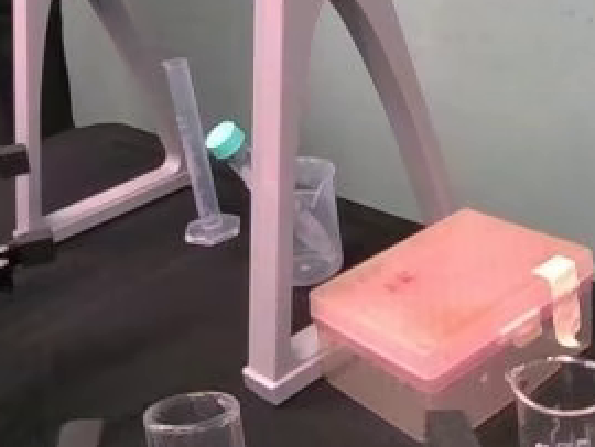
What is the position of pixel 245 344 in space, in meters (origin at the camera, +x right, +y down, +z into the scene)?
(-0.031, 0.069, 0.510)

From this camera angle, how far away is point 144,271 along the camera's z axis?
606 mm

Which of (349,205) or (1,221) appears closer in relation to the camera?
(349,205)

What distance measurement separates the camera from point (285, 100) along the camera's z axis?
41.3 centimetres

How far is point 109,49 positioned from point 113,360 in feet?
3.31

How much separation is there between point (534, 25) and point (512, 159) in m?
0.14

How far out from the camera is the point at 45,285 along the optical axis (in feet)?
2.01

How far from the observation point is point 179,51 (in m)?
1.25

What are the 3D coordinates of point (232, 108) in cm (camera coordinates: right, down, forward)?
(-9.3, -16.2, 121.0)

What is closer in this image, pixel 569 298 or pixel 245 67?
pixel 569 298

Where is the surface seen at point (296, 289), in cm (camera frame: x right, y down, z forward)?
(-0.2, 4.1, 55.8)

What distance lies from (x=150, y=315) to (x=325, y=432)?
0.17m

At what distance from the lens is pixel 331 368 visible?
1.507ft

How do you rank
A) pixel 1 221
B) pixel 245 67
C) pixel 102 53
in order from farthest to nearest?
pixel 102 53, pixel 245 67, pixel 1 221

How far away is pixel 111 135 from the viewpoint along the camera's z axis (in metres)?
0.87

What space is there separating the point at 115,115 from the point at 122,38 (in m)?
0.86

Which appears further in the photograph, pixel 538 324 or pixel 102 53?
pixel 102 53

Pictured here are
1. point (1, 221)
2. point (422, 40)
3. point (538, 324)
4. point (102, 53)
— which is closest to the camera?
point (538, 324)

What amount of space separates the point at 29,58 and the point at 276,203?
0.936ft

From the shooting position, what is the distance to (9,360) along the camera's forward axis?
1.741ft

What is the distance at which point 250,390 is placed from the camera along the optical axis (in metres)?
0.47

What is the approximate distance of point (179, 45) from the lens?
1.25m

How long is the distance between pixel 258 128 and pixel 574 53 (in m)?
0.45
